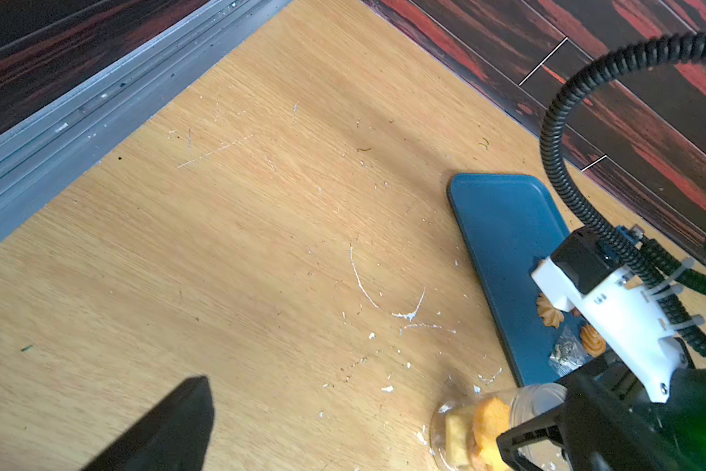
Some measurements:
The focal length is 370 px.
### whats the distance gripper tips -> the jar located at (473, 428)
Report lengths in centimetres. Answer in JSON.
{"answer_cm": 26.2}

